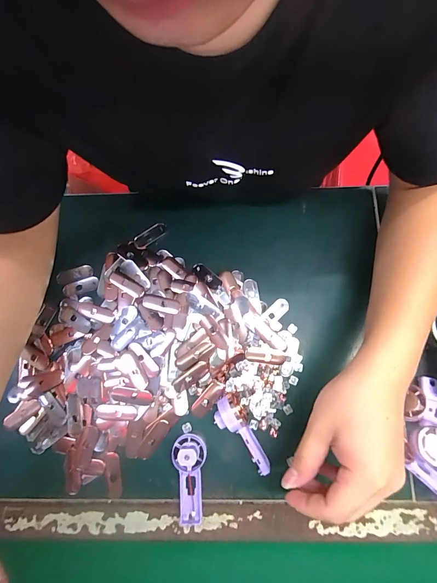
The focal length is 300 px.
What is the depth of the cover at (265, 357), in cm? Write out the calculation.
Endpoints: (244, 352), (286, 359)
True span ≈ 5.4 cm
Span in pixels = sqrt((286 - 244)^2 + (359 - 352)^2) = 43 px
Depth = focal length * true span / span in pixels = 300 * 5.4 / 43 = 37.7 cm
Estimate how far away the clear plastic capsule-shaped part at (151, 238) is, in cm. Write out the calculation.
Endpoints: (134, 246), (166, 226)
True span ≈ 5.3 cm
Span in pixels = sqrt((166 - 134)^2 + (246 - 226)^2) = 38 px
Depth = focal length * true span / span in pixels = 300 * 5.3 / 38 = 41.8 cm
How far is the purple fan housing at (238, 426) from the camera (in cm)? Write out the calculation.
Endpoints: (216, 402), (269, 474)
True span ≈ 10.3 cm
Span in pixels = sqrt((269 - 216)^2 + (474 - 402)^2) = 89 px
Depth = focal length * true span / span in pixels = 300 * 10.3 / 89 = 34.7 cm
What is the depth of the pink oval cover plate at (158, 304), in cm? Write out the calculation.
Endpoints: (141, 300), (179, 309)
True span ≈ 5.1 cm
Span in pixels = sqrt((179 - 141)^2 + (309 - 300)^2) = 39 px
Depth = focal length * true span / span in pixels = 300 * 5.1 / 39 = 39.2 cm
